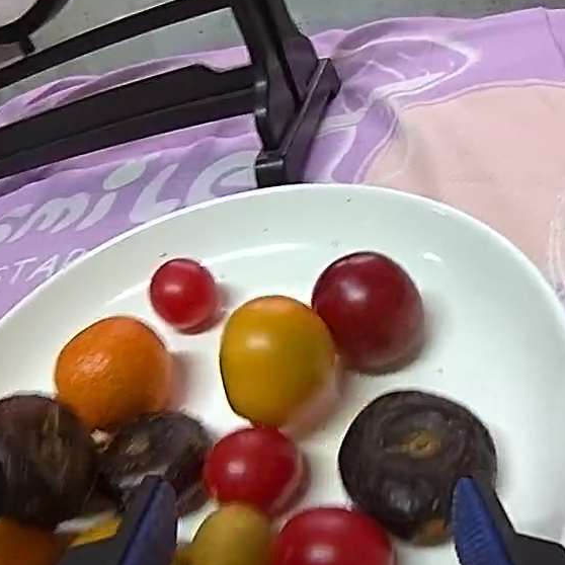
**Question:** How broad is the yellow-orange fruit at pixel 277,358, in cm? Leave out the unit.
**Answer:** 3.9

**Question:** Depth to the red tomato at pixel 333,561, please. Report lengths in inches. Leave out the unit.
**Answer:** 5.7

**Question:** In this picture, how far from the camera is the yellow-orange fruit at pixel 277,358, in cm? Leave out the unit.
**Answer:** 18.7

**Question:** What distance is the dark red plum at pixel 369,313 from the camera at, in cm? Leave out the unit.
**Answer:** 20.1

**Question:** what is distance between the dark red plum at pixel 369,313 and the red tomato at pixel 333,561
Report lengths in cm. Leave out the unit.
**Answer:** 8.5

